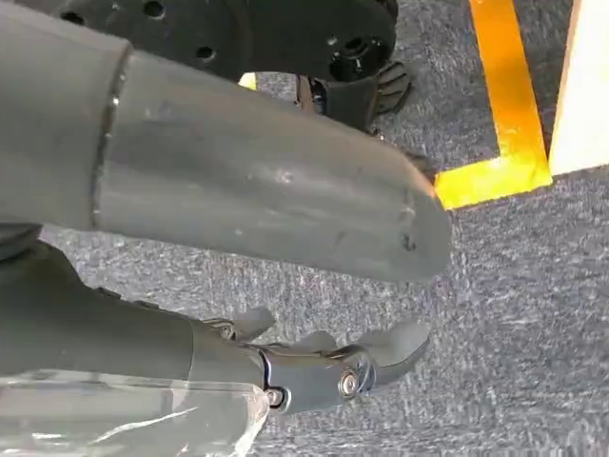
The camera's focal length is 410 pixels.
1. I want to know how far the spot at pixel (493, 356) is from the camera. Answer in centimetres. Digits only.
57.0
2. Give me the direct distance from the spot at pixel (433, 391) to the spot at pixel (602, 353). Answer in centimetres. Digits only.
22.6
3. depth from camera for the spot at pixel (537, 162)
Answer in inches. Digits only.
23.3
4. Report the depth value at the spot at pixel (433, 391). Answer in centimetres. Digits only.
59.6
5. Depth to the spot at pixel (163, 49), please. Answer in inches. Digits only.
8.3
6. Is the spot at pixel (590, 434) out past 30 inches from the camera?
no
